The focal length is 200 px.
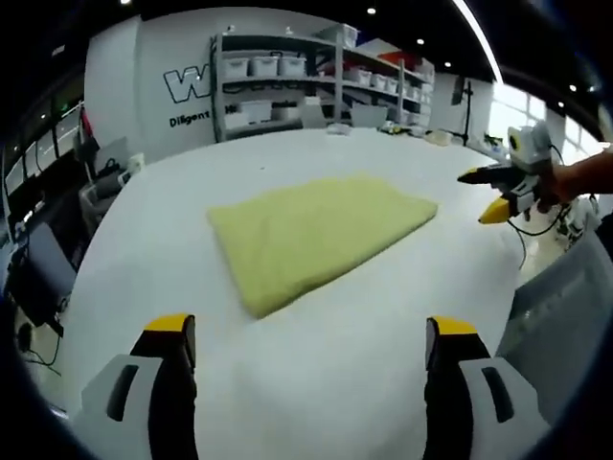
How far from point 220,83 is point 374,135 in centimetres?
156.0

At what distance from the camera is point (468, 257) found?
23.4 cm

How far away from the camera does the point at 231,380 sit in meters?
0.121

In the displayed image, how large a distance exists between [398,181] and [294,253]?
34.8cm

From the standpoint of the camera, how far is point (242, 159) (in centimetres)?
60.3

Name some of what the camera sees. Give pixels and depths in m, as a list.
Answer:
- folded yellow garment (311, 230): 0.287 m

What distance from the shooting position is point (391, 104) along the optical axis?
130.45 inches

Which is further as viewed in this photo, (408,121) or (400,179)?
(408,121)

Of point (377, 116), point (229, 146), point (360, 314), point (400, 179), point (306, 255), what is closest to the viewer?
point (360, 314)

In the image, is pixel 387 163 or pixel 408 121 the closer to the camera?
pixel 387 163

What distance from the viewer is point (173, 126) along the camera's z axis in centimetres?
181.3

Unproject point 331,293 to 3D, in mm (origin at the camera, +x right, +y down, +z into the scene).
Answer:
(22, 65, 199)

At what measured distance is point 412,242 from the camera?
0.265m

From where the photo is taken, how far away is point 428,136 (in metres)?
1.215

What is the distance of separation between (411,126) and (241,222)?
1.441 m

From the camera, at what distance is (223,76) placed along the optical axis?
1477mm

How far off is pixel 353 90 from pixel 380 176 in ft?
11.132

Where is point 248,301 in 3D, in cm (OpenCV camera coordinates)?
(-6.2, 7.1, 18.8)
